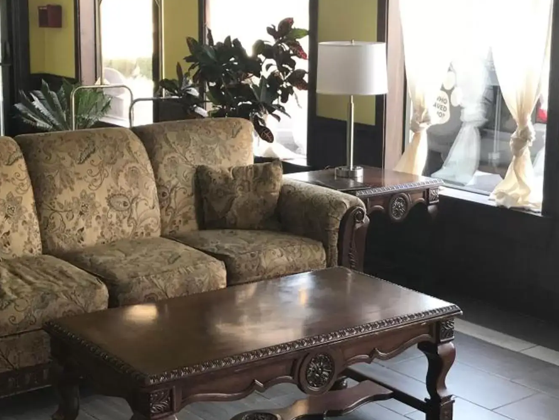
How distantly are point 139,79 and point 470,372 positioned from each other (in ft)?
14.0

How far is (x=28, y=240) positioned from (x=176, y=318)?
126 cm

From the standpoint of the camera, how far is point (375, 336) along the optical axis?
3360 mm

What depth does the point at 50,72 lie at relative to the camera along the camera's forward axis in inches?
338

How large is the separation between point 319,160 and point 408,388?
232cm

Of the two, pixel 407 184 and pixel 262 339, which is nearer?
pixel 262 339

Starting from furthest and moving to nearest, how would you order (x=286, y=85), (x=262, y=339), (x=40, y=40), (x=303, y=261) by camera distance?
(x=40, y=40), (x=286, y=85), (x=303, y=261), (x=262, y=339)

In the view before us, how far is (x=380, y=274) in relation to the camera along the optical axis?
5.60 metres

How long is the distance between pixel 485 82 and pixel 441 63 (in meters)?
0.28

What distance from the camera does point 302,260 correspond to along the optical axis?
4.52 m

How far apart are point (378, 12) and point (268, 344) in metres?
2.91

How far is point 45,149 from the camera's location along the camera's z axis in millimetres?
4541

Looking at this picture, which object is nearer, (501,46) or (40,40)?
(501,46)

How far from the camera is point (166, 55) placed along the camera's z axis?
737 centimetres

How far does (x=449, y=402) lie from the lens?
3.65 metres

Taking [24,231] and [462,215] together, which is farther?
[462,215]

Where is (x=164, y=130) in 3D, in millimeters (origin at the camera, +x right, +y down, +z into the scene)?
(-543, -378, 4972)

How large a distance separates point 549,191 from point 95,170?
209 cm

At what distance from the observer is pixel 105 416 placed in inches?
155

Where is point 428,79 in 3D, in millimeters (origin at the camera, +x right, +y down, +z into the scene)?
(798, -698, 5471)

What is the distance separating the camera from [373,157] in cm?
575

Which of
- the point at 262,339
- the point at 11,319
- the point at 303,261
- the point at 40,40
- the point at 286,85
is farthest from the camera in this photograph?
the point at 40,40

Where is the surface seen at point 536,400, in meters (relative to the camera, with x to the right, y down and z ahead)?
(1.00, 0.74, 3.99)
